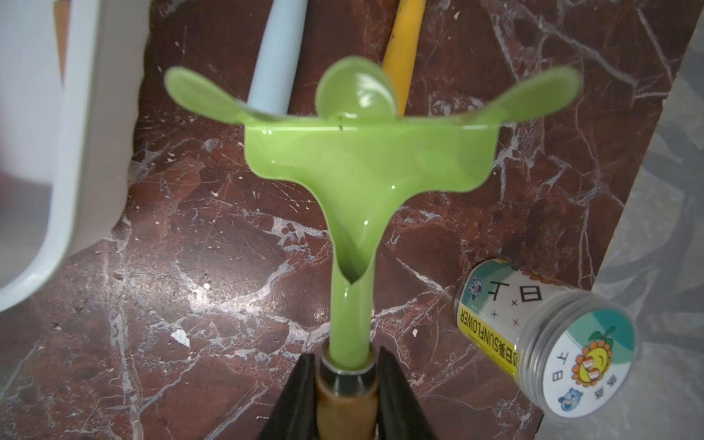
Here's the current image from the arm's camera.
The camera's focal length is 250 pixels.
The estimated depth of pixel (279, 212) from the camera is 191 millimeters.
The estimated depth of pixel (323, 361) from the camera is 78 millimeters.
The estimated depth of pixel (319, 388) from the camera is 75 millimeters.
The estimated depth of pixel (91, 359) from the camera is 181 millimeters.
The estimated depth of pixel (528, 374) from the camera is 164 millimeters.
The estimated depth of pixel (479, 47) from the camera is 200 millimeters.
